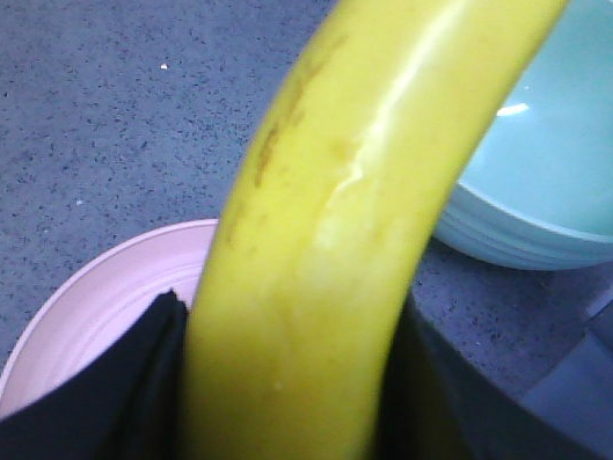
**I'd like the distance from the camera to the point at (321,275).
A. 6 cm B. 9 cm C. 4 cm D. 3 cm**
B.

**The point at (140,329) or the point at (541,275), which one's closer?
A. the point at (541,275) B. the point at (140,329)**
B.

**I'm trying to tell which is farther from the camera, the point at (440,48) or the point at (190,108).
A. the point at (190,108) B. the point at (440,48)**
A.

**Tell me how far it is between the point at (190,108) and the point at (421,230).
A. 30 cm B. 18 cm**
A.

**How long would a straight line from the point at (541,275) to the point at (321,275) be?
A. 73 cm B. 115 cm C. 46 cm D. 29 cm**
D.

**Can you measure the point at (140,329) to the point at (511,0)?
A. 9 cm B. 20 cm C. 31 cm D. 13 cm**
A.

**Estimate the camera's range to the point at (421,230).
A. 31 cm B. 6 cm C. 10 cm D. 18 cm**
C.

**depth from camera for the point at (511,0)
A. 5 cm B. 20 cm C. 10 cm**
C.

